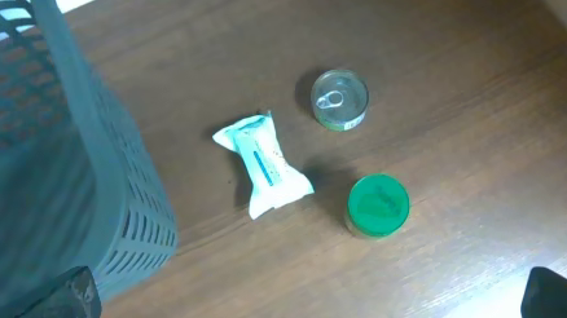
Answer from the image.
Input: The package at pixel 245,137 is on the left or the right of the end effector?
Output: Hmm, left.
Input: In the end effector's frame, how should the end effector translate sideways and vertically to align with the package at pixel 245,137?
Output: It's 8.6 cm left and 14.8 cm down.
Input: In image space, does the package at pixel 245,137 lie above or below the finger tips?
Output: The package at pixel 245,137 appears above the finger tips in the image.
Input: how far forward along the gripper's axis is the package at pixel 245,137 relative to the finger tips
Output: 40.3 cm more.
